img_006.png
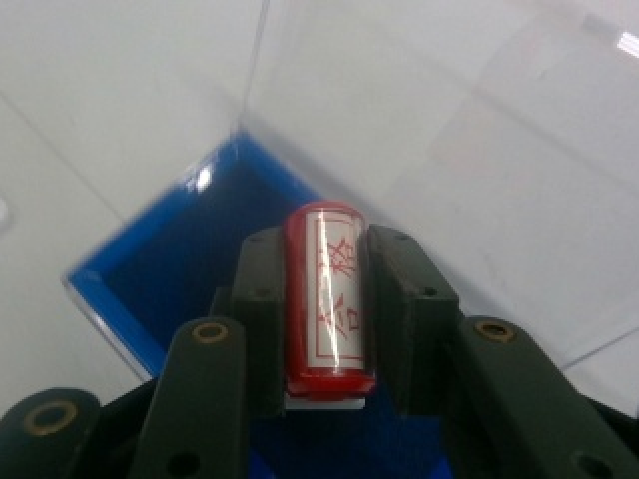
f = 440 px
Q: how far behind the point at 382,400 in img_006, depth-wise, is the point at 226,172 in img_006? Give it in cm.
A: 2.6
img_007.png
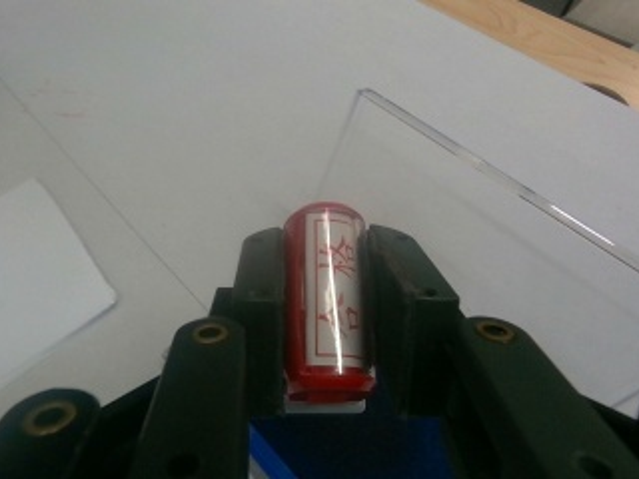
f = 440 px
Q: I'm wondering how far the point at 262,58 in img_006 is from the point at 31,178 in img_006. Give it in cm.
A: 11.4
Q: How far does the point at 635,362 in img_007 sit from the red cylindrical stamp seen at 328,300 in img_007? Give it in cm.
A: 19.5
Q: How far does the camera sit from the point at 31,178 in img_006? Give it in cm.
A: 17.1
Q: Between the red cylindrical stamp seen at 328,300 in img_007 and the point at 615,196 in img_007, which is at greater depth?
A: point at 615,196 in img_007
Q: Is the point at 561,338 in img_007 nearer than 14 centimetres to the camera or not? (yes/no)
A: no
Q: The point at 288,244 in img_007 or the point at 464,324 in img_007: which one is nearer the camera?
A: point at 464,324 in img_007
